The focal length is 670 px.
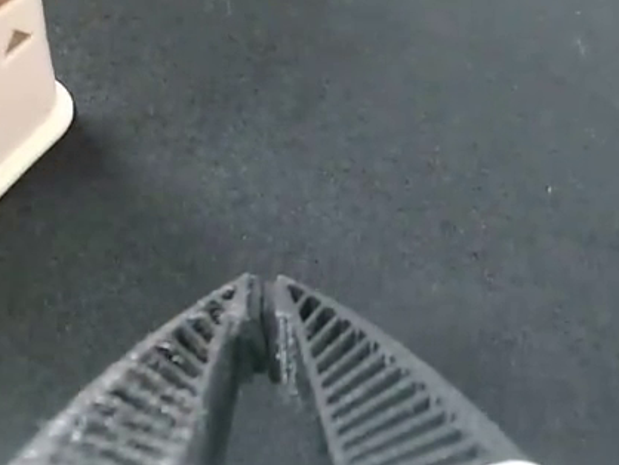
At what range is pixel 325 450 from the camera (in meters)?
0.097

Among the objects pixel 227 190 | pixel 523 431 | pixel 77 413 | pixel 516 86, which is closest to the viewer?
pixel 77 413

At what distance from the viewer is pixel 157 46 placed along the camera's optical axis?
252mm

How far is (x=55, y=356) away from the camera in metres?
0.188

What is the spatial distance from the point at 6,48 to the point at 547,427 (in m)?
0.185

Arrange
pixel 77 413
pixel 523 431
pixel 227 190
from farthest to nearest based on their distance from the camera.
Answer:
pixel 227 190 → pixel 523 431 → pixel 77 413

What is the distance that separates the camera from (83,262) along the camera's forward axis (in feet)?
0.667

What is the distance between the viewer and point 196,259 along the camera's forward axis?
209mm

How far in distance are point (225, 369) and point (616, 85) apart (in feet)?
0.739

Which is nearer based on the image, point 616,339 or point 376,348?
point 376,348

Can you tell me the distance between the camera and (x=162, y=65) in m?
0.248

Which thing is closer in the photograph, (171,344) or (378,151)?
(171,344)

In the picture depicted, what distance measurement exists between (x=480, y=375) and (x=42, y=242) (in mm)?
137

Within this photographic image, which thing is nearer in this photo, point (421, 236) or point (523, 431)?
point (523, 431)

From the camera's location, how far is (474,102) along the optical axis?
25.8 cm

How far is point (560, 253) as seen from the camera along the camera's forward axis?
0.743 ft

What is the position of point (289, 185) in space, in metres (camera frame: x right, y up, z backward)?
(-0.007, 0.016, -0.227)

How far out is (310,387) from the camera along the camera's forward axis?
10.7 centimetres

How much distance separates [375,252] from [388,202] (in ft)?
0.068

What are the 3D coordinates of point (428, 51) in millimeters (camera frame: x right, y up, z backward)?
(49, 74, -270)

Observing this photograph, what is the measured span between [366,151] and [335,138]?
0.040 ft

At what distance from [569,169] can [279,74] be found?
0.113m

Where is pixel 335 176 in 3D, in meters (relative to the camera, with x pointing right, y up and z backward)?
(0.009, 0.019, -0.231)
